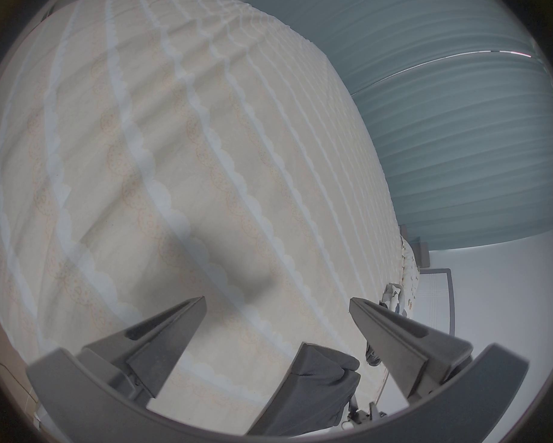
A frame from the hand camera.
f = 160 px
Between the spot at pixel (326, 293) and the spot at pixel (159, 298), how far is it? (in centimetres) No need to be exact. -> about 24cm
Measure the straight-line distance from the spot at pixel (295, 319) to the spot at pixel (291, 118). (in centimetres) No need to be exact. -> about 33cm
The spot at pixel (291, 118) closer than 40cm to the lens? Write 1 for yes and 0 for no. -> 1
